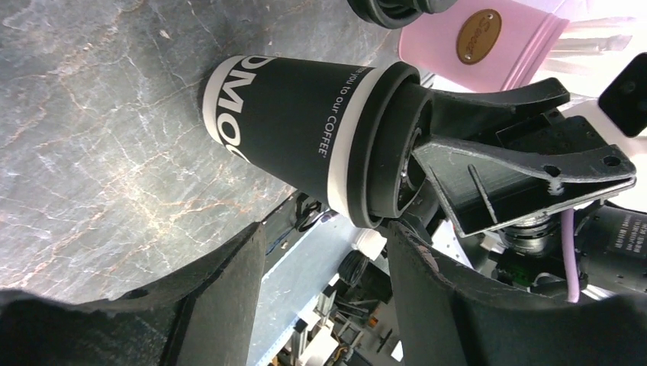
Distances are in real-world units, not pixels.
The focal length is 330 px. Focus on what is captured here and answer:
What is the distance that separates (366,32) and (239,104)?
20.0cm

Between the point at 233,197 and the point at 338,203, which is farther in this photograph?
the point at 233,197

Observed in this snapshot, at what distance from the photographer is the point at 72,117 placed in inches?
5.90

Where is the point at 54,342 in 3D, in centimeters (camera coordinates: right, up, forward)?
(-3.3, -1.9, 3.9)

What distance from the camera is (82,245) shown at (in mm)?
191

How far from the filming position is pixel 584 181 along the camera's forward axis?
0.183 meters

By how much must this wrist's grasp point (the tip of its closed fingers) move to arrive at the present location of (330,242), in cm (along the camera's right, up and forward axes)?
(0.6, -9.8, 50.6)

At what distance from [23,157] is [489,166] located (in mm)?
232

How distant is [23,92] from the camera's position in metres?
0.130

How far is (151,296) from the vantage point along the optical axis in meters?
0.068

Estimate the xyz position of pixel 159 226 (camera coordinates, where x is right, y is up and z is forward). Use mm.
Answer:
(-122, -31, 236)

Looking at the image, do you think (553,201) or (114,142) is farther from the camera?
(553,201)

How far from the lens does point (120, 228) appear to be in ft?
0.679

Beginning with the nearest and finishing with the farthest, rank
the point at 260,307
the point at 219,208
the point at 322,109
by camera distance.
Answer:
1. the point at 322,109
2. the point at 219,208
3. the point at 260,307

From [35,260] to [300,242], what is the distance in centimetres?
34.8

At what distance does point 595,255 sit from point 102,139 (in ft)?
1.100

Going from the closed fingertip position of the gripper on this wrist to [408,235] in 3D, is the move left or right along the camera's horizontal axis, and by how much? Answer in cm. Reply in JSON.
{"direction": "right", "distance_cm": 3.1}

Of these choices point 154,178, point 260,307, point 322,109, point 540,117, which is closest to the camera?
point 322,109

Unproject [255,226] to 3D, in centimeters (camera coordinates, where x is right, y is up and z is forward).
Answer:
(-2.9, -1.7, 13.3)

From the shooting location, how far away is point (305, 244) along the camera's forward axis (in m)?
0.528

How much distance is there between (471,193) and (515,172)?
0.028m

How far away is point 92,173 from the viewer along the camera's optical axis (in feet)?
0.565

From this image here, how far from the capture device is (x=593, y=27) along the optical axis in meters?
0.316

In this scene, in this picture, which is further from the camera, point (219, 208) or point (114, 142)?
point (219, 208)

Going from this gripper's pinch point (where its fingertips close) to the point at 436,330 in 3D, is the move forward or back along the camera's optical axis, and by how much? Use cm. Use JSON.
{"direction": "back", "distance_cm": 6.9}

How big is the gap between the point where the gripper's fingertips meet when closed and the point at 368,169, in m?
0.033

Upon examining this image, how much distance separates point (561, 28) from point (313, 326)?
34.04 inches
